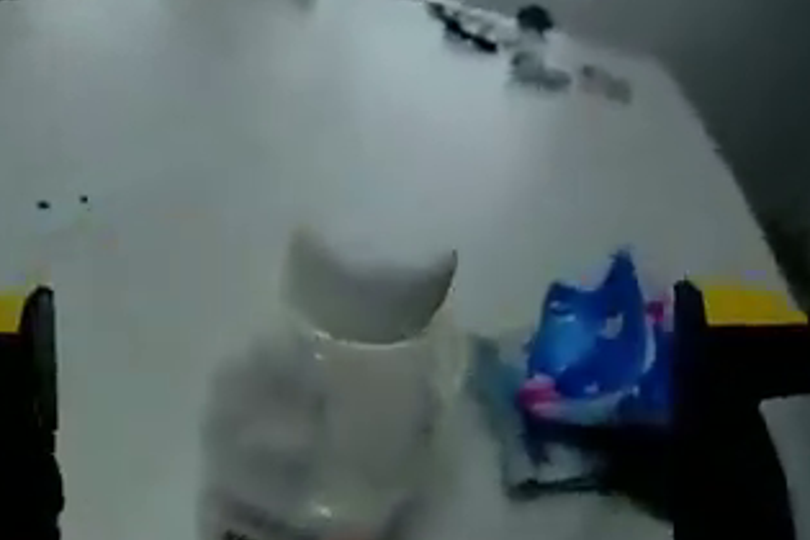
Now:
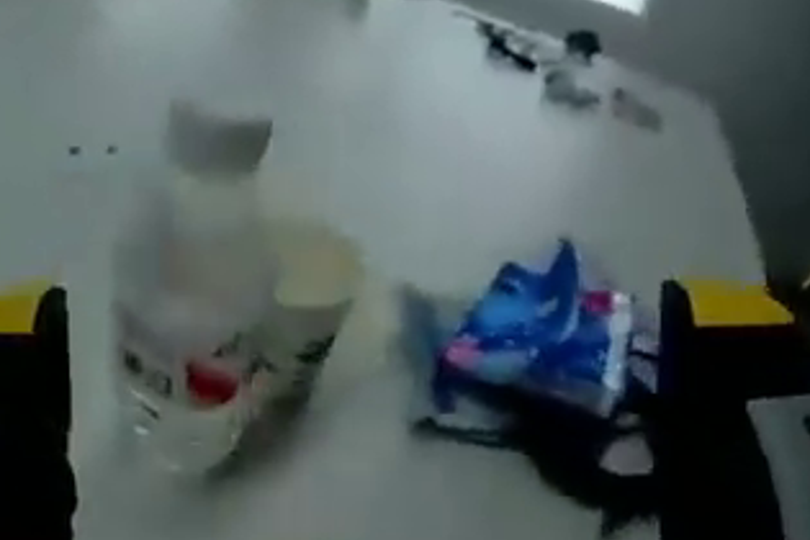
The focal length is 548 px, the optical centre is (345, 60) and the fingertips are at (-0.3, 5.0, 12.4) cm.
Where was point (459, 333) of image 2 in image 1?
[529, 372]
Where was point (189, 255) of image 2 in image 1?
[332, 437]
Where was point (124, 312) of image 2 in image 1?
[232, 501]
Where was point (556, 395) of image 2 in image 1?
[639, 421]
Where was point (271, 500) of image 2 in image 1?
out of view
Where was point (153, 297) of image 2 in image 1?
[287, 492]
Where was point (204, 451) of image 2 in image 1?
out of view
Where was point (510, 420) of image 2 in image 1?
[600, 460]
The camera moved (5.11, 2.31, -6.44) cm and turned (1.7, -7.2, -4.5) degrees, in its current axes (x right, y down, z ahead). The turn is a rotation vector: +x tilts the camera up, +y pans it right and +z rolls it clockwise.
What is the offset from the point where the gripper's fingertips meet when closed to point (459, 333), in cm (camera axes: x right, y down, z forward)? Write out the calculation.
Match in image 1: (529, 372)
Lens distortion: too large to triangulate
Depth: about 30.8 cm
Right of the camera: about 7.1 cm
Down from the camera: about 17.1 cm
From the fingertips = (right, down, depth) - fingertips = (7.1, 17.1, 30.8) - (-0.3, 5.0, 12.4) = (7.4, 12.1, 18.4) cm
Is that point where the fingertips would close? no
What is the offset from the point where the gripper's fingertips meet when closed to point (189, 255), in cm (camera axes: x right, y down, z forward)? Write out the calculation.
Match in image 1: (332, 437)
Lens distortion: too large to triangulate
Depth: about 15.2 cm
Right of the camera: about -4.7 cm
Down from the camera: about 5.9 cm
From the fingertips = (right, down, depth) - fingertips = (-4.7, 5.9, 15.2) - (-0.3, 5.0, 12.4) = (-4.4, 0.9, 2.8) cm
Is that point where the fingertips would close? no
